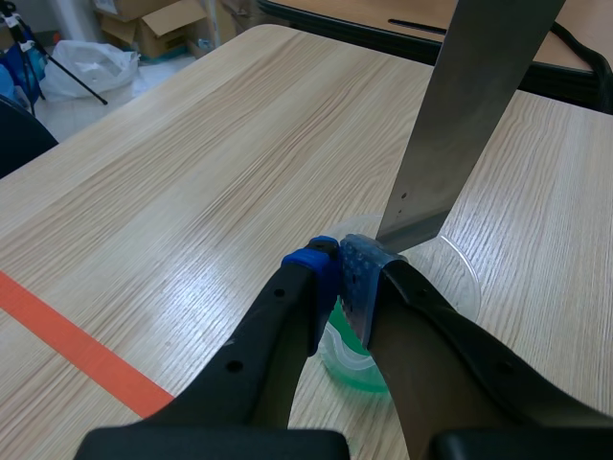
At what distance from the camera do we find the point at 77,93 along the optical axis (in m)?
1.817

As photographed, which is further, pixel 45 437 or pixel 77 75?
pixel 77 75

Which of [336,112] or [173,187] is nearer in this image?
[173,187]

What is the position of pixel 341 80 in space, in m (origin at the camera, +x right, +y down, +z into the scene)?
(0.041, -0.203, 0.484)

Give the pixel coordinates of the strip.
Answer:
(466,109)

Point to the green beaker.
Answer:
(350, 357)

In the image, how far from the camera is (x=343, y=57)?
523 mm

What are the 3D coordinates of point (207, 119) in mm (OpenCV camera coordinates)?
(-117, -136, 431)

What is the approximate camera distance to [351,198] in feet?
1.157

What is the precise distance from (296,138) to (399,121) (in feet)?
0.399

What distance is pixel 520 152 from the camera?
0.395 meters

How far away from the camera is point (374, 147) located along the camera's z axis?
0.399m

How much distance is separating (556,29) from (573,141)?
26.7cm

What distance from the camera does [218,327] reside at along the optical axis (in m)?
0.272

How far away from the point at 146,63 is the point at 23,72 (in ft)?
1.816

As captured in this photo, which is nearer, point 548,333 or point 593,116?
point 548,333

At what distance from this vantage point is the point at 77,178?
0.371 m

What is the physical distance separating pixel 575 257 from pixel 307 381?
24.5 centimetres

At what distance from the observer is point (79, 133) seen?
1.361ft
